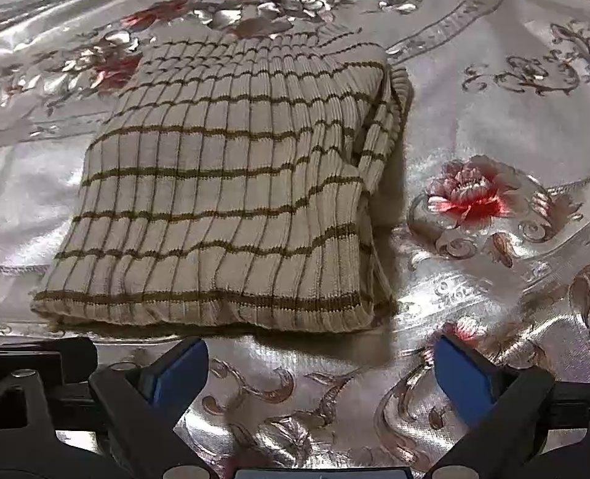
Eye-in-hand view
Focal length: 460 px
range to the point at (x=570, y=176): 9.2 inches.
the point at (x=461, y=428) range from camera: 6.3 inches.
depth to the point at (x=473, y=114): 11.1 inches.
